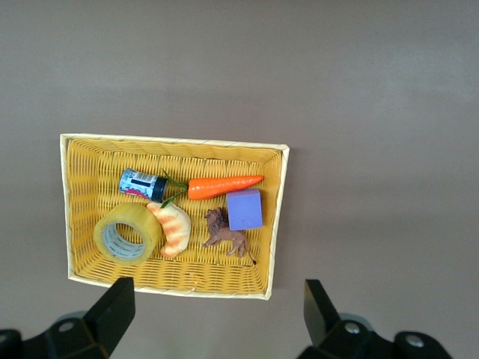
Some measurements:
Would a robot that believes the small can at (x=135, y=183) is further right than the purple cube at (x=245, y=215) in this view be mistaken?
Yes.

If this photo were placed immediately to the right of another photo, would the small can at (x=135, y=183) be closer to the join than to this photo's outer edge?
Yes.

